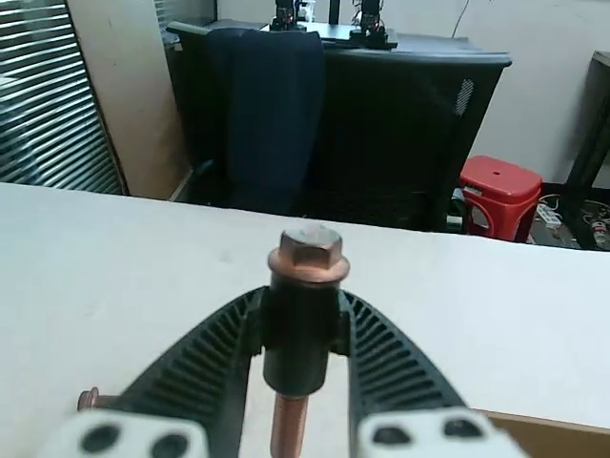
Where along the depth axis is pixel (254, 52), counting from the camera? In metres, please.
0.644m
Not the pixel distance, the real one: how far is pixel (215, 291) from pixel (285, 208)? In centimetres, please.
32.0cm
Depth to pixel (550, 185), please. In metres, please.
2.452m
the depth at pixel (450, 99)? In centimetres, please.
75.1cm
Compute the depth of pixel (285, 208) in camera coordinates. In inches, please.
30.4in
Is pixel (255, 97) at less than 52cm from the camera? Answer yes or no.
No
